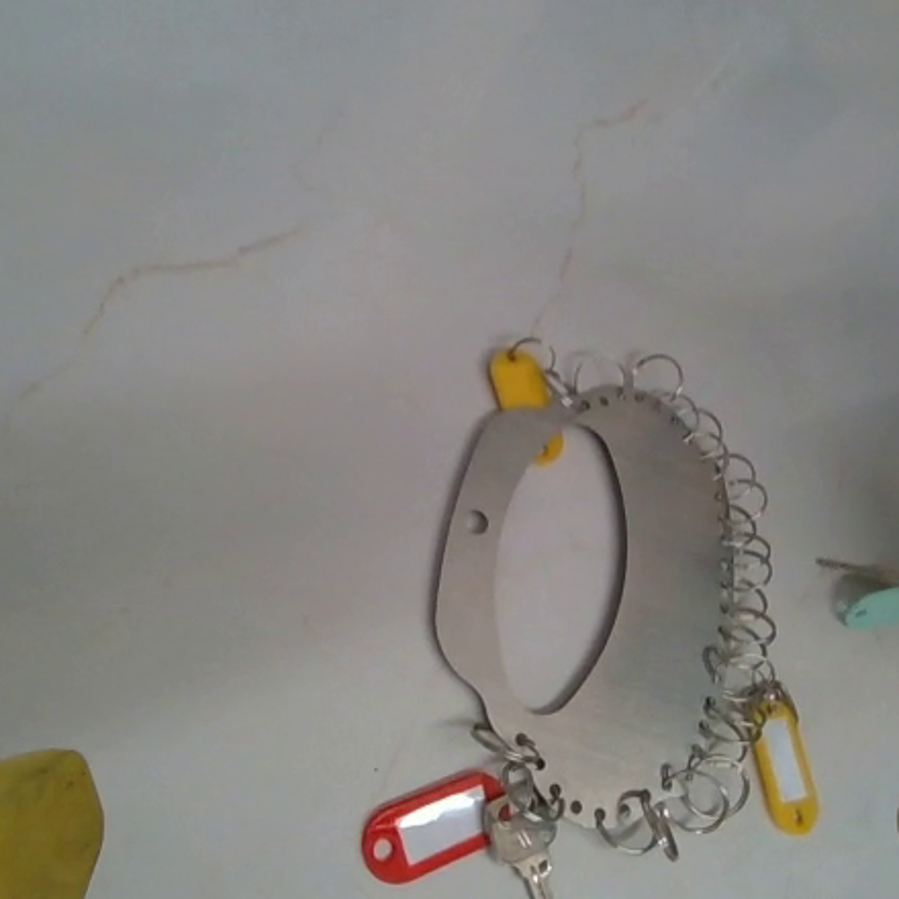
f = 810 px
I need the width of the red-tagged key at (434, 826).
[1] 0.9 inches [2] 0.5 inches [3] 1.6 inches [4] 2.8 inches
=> [1] 0.9 inches
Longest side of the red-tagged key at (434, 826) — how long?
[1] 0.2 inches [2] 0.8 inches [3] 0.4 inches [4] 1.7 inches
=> [4] 1.7 inches
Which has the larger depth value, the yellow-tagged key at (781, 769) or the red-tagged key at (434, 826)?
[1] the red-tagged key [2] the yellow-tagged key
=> [2] the yellow-tagged key
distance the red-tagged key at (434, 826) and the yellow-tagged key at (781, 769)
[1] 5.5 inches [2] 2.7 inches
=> [1] 5.5 inches
